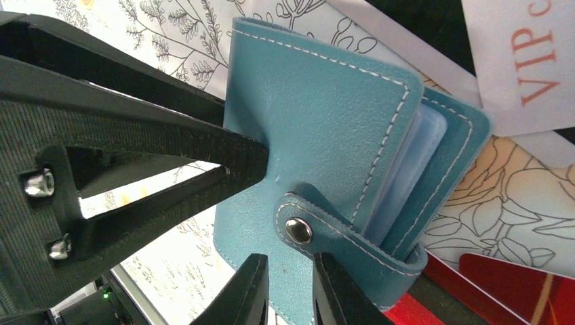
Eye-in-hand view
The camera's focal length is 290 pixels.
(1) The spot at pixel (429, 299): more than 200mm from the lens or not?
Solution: No.
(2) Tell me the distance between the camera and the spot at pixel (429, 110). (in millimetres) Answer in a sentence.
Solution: From the viewpoint of this photo, the spot at pixel (429, 110) is 70mm away.
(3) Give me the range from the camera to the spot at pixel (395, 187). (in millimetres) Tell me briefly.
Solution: The spot at pixel (395, 187) sits 77mm from the camera.
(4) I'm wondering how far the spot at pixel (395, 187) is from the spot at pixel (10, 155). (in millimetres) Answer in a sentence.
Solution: The Euclidean distance from the spot at pixel (10, 155) to the spot at pixel (395, 187) measures 89mm.
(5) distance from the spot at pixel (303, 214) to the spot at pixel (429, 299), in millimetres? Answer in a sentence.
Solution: A straight line from the spot at pixel (303, 214) to the spot at pixel (429, 299) would be 47mm long.
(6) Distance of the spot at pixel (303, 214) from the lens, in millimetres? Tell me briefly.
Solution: The camera depth at the spot at pixel (303, 214) is 91mm.
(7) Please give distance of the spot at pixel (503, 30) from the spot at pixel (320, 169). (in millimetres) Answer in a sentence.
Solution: From the spot at pixel (503, 30) to the spot at pixel (320, 169) it is 54mm.
